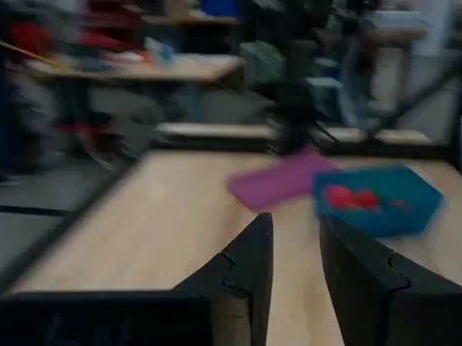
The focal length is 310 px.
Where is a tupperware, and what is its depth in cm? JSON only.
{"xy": [380, 200], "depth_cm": 55.2}
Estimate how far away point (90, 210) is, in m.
0.558
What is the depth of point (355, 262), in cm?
7.4
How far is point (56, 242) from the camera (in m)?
0.481
